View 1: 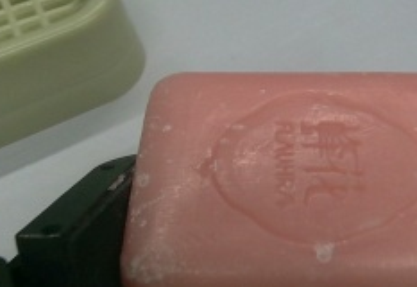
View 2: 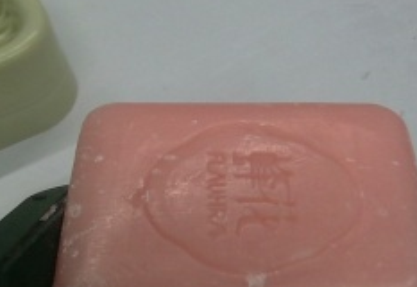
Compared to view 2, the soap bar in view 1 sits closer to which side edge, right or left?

right

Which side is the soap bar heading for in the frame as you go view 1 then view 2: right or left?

left

